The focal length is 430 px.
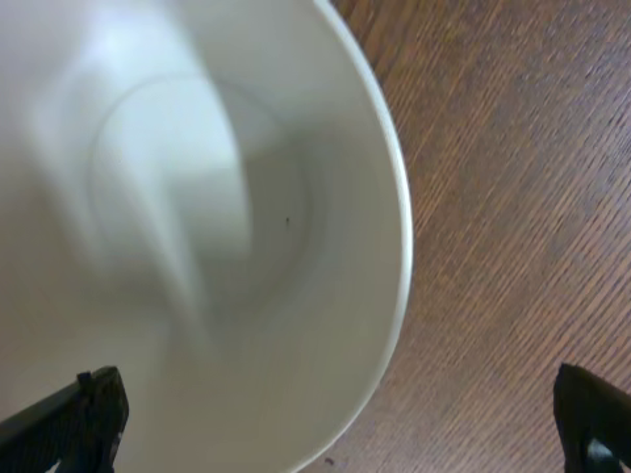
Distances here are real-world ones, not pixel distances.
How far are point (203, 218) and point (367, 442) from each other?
121mm

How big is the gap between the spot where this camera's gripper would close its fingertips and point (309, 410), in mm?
36

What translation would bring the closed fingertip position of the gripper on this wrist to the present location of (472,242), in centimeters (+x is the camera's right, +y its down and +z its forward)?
(5.5, -3.2, 6.0)

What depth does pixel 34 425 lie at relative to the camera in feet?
0.229

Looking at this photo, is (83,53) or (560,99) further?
(83,53)

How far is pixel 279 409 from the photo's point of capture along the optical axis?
0.141 metres

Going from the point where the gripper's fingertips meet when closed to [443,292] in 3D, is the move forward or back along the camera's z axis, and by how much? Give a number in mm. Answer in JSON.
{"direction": "forward", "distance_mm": 68}

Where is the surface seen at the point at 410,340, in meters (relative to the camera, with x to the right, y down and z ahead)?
(0.039, 0.042, 0.171)

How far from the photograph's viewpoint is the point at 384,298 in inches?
4.20

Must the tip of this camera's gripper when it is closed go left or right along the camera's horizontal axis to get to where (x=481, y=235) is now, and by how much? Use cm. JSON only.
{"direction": "right", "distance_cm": 5.8}

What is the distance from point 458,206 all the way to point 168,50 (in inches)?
4.68

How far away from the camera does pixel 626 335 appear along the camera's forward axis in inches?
6.06

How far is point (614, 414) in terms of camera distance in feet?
0.239

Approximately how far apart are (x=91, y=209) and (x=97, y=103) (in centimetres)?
4.4

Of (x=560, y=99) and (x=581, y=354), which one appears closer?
(x=560, y=99)

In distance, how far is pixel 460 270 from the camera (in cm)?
15.9

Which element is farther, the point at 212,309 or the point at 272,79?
the point at 212,309

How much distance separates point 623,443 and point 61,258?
19.9 cm

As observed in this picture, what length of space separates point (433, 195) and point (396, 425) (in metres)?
0.101

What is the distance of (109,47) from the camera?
0.516 ft

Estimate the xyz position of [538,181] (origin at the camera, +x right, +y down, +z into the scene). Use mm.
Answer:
(78, -19, 145)

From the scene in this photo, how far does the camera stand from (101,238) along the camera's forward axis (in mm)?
184

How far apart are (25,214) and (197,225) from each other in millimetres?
68

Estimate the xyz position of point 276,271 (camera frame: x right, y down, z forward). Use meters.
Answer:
(-0.015, 0.014, 0.173)

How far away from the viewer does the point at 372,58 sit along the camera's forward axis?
0.473 ft
